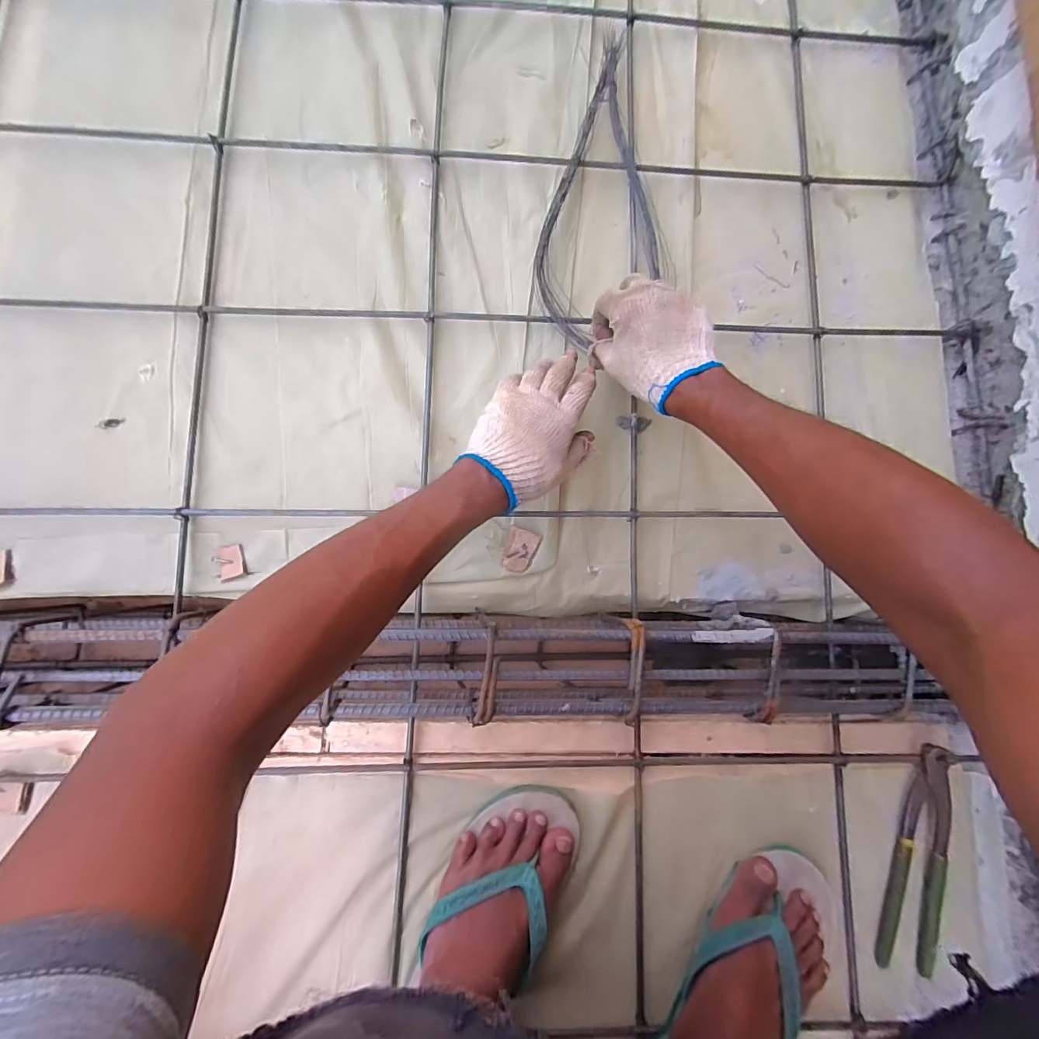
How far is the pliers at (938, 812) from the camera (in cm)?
49.6
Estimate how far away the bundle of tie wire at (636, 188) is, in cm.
54.4
